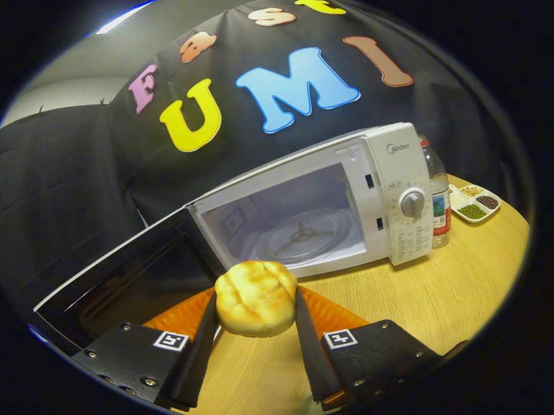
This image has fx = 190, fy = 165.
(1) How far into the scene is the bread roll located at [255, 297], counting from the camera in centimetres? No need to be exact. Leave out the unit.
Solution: 11
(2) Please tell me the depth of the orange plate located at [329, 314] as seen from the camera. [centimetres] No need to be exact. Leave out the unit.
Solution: 9
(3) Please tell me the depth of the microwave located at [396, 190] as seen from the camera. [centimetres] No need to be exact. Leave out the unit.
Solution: 21
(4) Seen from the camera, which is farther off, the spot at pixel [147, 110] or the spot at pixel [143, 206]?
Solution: spot at pixel [143, 206]
